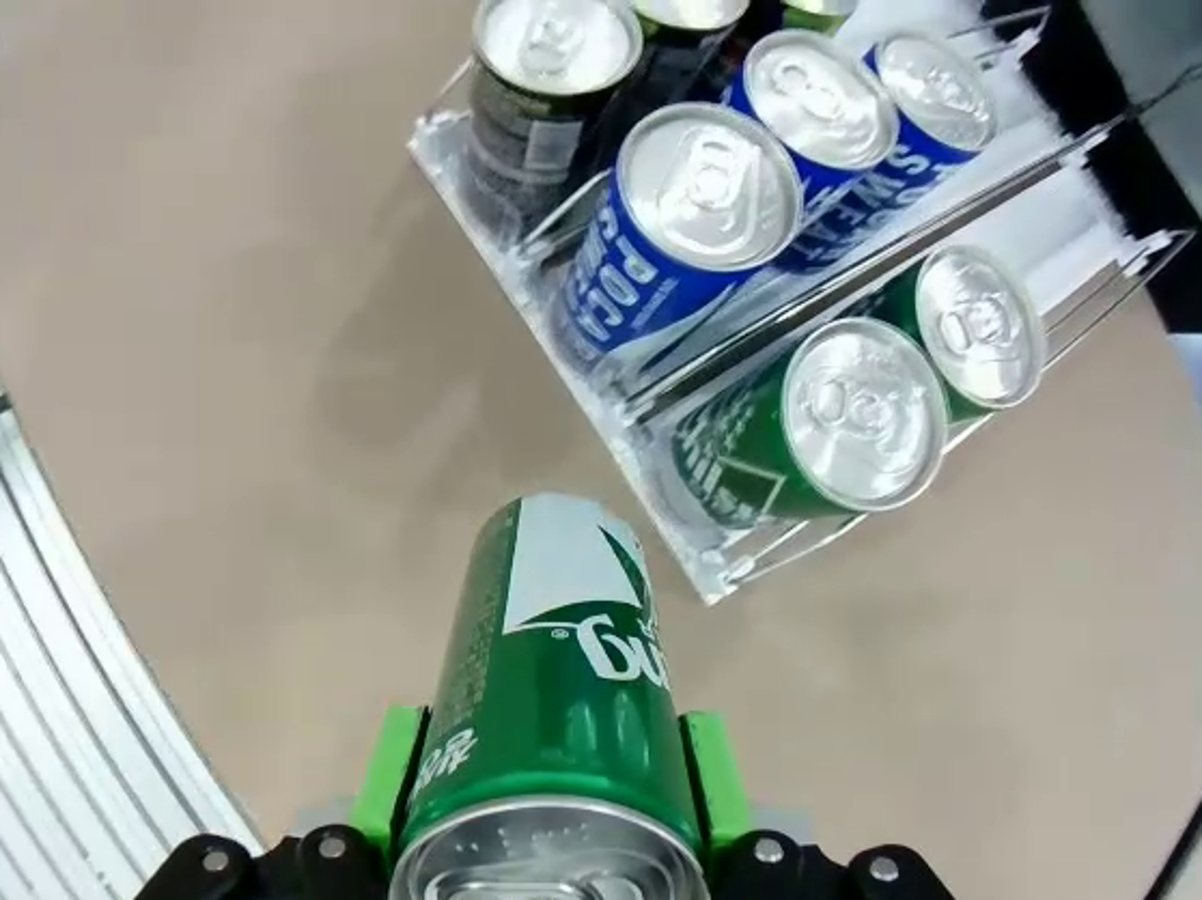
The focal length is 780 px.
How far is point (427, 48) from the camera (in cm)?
32.9
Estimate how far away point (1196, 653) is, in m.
0.368
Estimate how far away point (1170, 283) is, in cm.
36.9
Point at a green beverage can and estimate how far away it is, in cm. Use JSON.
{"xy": [546, 883], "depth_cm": 10.4}
